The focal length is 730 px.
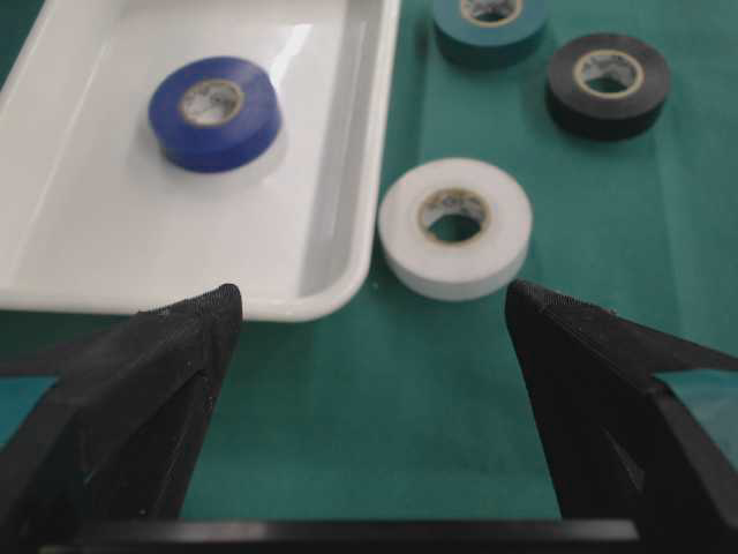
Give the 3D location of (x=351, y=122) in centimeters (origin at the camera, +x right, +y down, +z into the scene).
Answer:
(-0.5, -8.7, 43.1)

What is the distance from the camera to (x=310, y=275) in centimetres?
37.9

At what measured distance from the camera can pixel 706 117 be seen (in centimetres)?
40.6

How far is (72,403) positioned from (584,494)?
8.4 centimetres

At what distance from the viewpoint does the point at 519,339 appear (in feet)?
0.510

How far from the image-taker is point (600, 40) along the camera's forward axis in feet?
1.379

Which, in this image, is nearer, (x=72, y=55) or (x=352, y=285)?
(x=352, y=285)

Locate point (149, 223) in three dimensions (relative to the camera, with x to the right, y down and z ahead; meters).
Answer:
(-0.117, -0.027, 0.407)

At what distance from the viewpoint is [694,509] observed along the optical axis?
0.088m

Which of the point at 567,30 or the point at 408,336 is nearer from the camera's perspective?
the point at 408,336

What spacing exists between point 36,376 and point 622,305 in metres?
0.303

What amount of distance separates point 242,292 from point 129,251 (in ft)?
0.236

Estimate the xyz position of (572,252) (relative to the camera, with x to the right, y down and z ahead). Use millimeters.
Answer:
(107, -10, 370)

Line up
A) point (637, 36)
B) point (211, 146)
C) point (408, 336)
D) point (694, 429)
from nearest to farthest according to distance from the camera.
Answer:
point (694, 429) → point (408, 336) → point (211, 146) → point (637, 36)

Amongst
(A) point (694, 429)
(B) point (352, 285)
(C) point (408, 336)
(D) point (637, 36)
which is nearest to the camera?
(A) point (694, 429)

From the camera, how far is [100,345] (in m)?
0.116

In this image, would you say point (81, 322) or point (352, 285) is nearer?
point (352, 285)

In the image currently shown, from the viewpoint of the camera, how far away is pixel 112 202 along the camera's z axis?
41.8 cm

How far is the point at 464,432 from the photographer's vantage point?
32.8 centimetres

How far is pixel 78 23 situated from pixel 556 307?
1.421 feet

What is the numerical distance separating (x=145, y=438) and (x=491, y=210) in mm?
262

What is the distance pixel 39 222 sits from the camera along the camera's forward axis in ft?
1.365

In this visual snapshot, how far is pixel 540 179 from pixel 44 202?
0.281 meters
